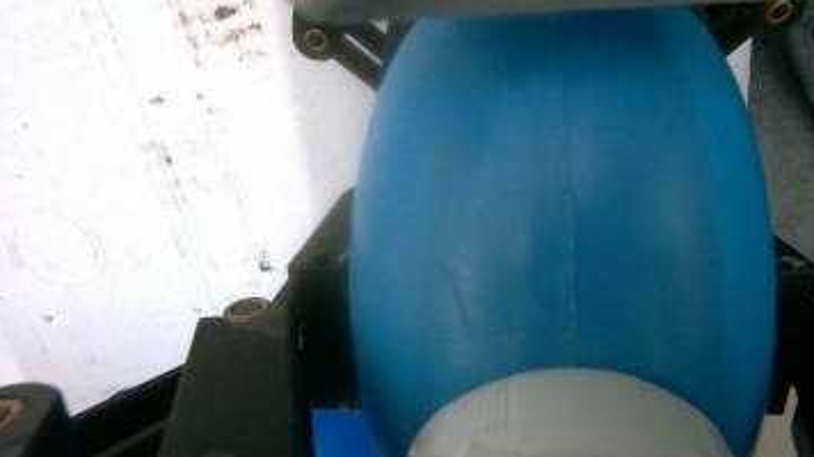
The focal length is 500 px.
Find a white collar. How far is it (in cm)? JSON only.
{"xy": [568, 430], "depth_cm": 5.4}
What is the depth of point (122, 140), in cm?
26.2
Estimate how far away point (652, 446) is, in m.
0.05
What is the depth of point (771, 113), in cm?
33.3
